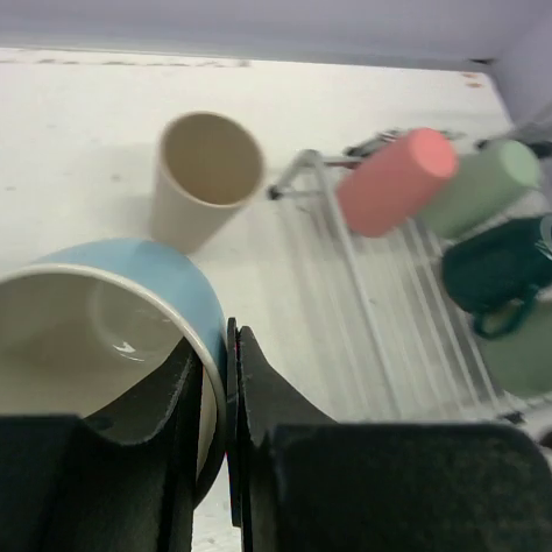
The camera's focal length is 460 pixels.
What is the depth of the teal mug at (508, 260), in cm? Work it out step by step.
Physical size ~ 8.1 cm
Opposite edges: (486, 229), (536, 298)
Size in pixels = sqrt((536 - 486)**2 + (298 - 229)**2) = 85 px
Depth = focal length * physical size / size in pixels = 460 * 8.1 / 85 = 43.8 cm
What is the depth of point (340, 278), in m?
0.513
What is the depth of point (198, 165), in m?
0.414
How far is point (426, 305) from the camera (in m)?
0.539
